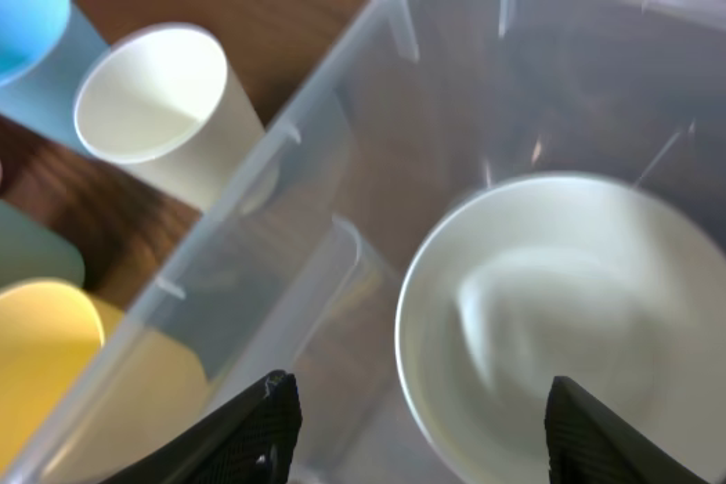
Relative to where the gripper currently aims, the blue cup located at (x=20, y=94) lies 20 centimetres left and 5 centimetres up.
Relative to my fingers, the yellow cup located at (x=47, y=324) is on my left.
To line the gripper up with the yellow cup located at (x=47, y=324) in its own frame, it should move 16 centimetres left and 4 centimetres down.
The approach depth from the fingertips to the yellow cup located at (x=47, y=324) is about 8 centimetres.
